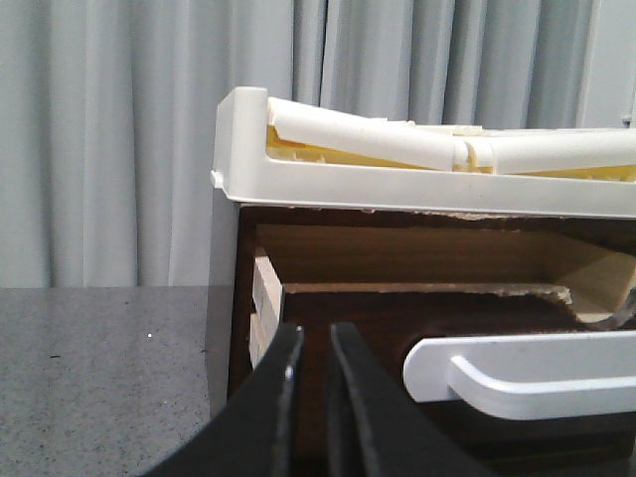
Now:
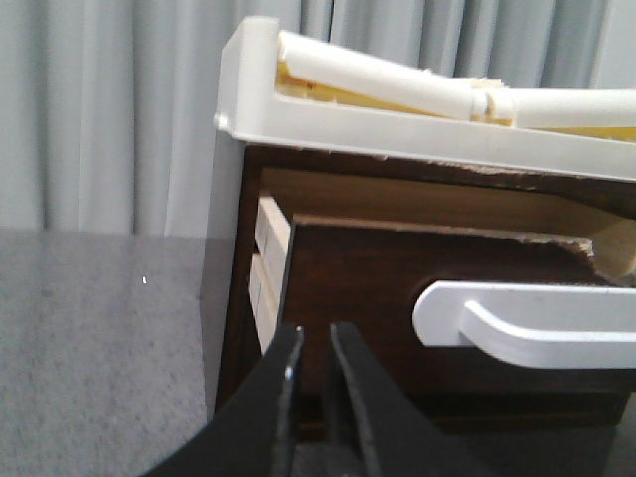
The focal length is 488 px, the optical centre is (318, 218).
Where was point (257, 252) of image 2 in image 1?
[254, 312]
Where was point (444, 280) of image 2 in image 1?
[430, 337]
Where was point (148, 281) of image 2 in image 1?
[154, 336]
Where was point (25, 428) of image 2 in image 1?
out of view
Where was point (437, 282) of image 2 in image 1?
[423, 340]
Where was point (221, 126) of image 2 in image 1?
[217, 185]
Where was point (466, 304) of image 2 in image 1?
[452, 359]
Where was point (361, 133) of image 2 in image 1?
[348, 190]
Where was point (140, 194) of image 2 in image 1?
[144, 247]
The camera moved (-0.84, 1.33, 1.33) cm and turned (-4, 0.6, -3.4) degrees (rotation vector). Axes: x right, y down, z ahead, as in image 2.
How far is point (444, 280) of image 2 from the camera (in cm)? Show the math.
Same point in image 1: (430, 337)
Lens distortion: small
Without the rotation = (430, 337) rotated by (4, -0.6, 3.4) degrees = (417, 307)
Shift in x = 417 - 444 = -27 px
Pixels from centre = 417 - 318 = 99 px
Depth = (focal length · move right - pixels from centre · move ahead) / shift = (488 · (-0.84) - 99 · 1.33) / (-27) = (-409.92 - 131.67) / (-27) = -541.59 / (-27) = 20.1 cm
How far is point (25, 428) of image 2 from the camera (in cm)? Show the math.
Same point in image 1: out of view, so can't triangulate
Depth ≈ 33.8 cm
